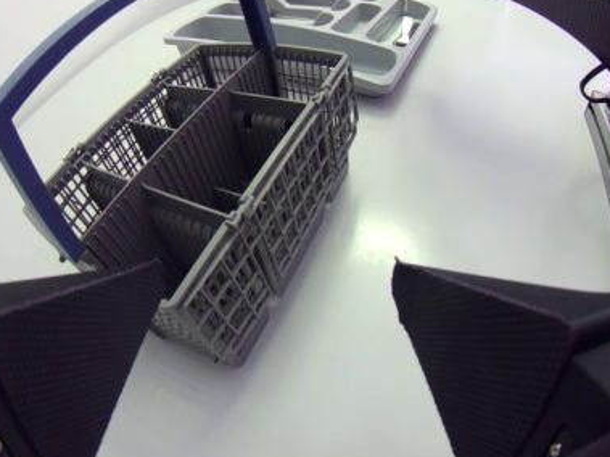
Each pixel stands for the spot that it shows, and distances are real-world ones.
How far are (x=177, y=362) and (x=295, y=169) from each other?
165 mm

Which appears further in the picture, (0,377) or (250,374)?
(250,374)

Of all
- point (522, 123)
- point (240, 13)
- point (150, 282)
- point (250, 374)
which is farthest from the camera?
point (240, 13)

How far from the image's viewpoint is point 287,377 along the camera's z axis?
0.778 feet

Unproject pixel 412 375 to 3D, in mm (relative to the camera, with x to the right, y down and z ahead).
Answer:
(73, 101, 227)

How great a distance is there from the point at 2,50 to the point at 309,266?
653mm

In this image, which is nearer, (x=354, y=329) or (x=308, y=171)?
(x=308, y=171)

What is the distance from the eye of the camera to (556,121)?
35.0 centimetres

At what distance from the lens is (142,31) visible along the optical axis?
2.175ft

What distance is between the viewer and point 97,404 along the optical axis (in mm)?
64

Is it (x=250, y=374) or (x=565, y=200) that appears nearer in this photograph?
(x=250, y=374)

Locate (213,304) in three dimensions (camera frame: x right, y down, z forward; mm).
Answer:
(-44, 38, 171)

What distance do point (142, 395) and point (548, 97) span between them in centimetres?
54.3

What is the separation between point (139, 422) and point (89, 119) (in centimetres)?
44.4

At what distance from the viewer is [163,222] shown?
20.9cm

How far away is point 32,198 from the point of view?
12.9 cm

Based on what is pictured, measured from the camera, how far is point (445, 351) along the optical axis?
0.081 metres

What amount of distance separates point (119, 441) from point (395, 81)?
17.07 inches

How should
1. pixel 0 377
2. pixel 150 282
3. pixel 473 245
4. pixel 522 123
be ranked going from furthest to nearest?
1. pixel 522 123
2. pixel 473 245
3. pixel 150 282
4. pixel 0 377

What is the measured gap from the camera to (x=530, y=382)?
5.1 cm

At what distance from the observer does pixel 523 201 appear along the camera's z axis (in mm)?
294

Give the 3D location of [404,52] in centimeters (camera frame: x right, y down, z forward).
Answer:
(12.9, -21.4, 40.4)

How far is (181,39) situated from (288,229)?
1.290 ft
